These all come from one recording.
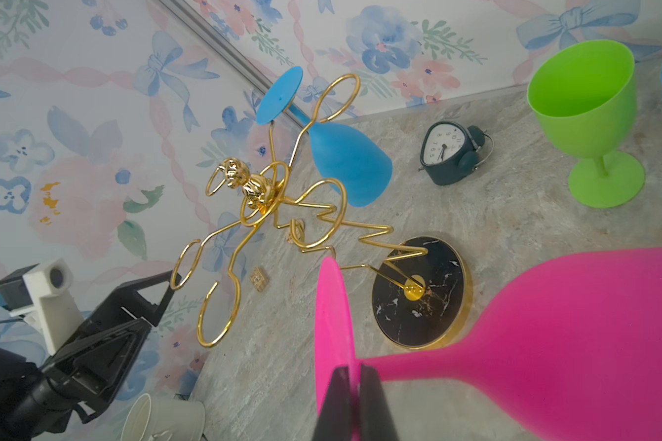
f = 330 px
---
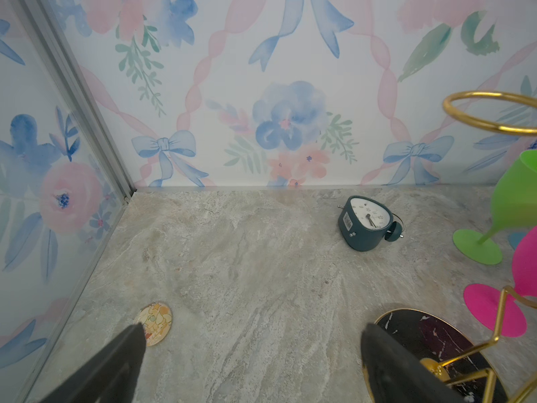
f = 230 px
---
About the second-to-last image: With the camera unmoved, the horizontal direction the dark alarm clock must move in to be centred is left.
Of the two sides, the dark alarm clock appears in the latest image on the right.
